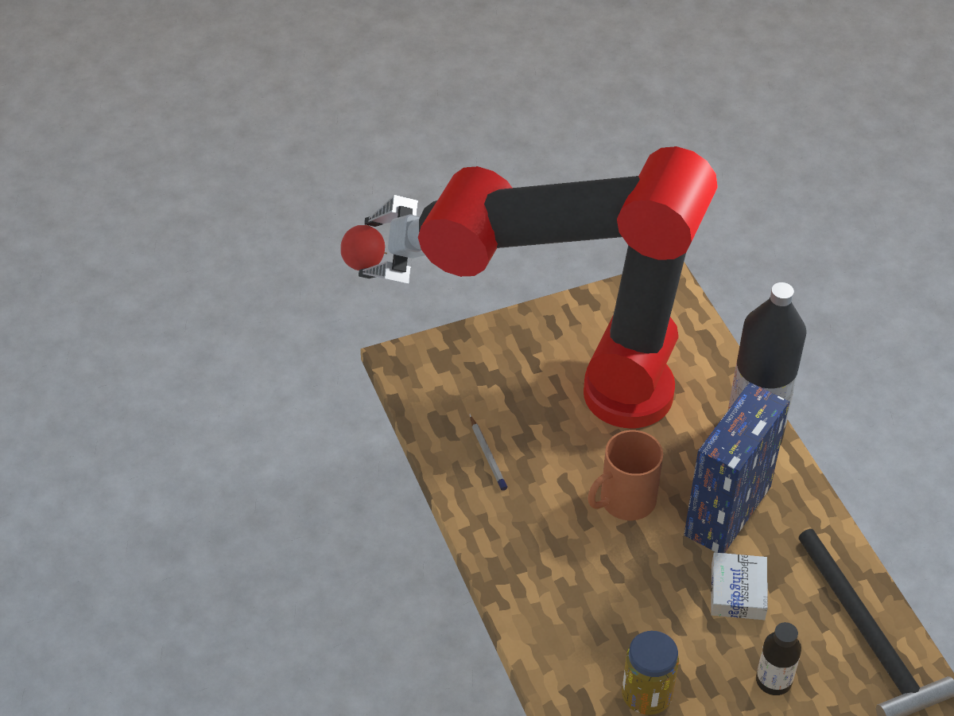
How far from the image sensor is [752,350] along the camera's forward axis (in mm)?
2451

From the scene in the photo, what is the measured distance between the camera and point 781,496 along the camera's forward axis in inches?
100.74

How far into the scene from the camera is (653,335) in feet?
8.266

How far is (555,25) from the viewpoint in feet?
15.418

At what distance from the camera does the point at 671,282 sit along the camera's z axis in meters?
2.440

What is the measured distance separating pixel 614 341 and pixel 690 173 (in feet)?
1.066

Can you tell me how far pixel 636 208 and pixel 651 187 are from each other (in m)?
0.034

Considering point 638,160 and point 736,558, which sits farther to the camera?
point 638,160

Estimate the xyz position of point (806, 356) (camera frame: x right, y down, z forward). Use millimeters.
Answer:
(738, -4, 3930)

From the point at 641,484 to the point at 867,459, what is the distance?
1.408m

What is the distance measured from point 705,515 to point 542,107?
86.95 inches

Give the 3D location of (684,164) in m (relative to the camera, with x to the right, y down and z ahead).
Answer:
(0.277, -0.258, 2.341)

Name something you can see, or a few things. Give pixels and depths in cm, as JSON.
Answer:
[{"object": "box", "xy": [739, 586], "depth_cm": 241.9}, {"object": "mug", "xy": [623, 486], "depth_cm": 247.1}]

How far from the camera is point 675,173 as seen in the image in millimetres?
2330

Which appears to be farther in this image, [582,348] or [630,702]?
[582,348]

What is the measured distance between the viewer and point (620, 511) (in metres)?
2.517

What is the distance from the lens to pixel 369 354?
273.2 cm

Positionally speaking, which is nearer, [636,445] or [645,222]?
[645,222]
